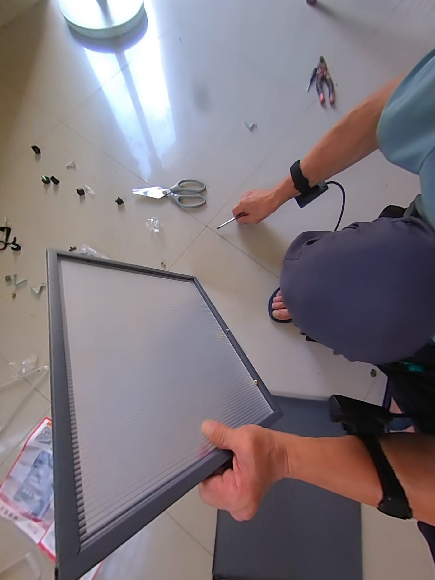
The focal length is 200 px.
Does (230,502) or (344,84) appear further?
(344,84)

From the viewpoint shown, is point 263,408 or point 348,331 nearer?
point 348,331

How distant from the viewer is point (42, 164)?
61.1 centimetres

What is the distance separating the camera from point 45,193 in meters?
0.59

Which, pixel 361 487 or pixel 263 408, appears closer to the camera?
pixel 361 487

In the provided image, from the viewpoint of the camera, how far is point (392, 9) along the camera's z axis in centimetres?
76.8

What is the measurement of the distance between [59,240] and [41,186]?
7.34 inches

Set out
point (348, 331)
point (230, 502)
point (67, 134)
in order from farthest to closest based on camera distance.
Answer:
point (67, 134) > point (230, 502) > point (348, 331)

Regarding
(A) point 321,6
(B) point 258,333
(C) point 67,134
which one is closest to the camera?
(B) point 258,333

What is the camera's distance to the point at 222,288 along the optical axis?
558 millimetres

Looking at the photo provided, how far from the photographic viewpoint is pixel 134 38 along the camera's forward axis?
74.1cm

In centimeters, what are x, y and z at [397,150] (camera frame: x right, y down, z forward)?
(23.2, -18.0, 25.9)

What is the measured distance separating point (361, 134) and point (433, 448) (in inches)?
17.98

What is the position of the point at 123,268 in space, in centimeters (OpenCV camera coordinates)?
(-18.8, -4.3, 40.1)

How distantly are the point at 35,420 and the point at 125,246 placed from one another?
466mm

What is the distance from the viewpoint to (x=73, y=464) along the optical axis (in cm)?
16.8

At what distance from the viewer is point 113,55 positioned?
0.76 meters

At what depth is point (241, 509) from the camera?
0.654ft

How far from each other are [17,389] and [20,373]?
0.04 metres

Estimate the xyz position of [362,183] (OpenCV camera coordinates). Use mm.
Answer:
(459, -335, 633)

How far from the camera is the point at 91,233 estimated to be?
0.57 meters

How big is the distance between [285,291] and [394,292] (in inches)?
3.34

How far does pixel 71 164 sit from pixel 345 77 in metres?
1.16
